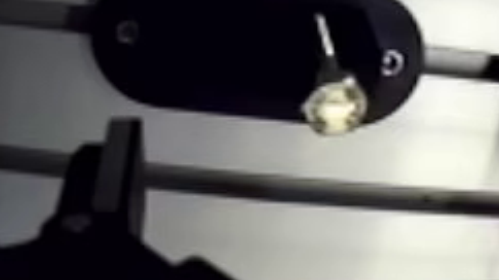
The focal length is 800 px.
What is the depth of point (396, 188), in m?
0.27
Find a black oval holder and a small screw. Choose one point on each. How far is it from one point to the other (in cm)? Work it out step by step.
Black oval holder: pixel (201, 27), depth ≈ 23.4 cm
Small screw: pixel (128, 29), depth ≈ 23.8 cm
Difference across the image ≈ 2.2 cm
Depth difference = 23.8 - 23.4 = 0.4 cm
Distance = √(difference across the image² + depth difference²) = √(2.2² + 0.4²) = 2.2 cm
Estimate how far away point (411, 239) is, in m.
0.27
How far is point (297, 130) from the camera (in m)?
0.26
